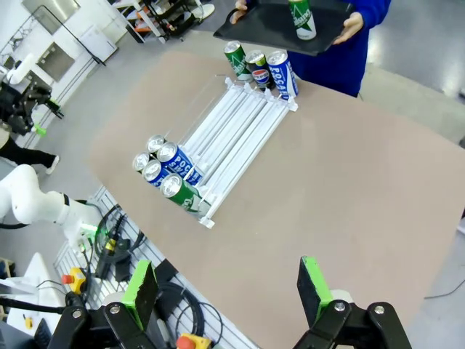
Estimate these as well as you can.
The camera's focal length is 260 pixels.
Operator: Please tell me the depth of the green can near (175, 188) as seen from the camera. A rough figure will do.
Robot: Around 51 centimetres
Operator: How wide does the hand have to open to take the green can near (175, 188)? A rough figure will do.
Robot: Around 5 centimetres
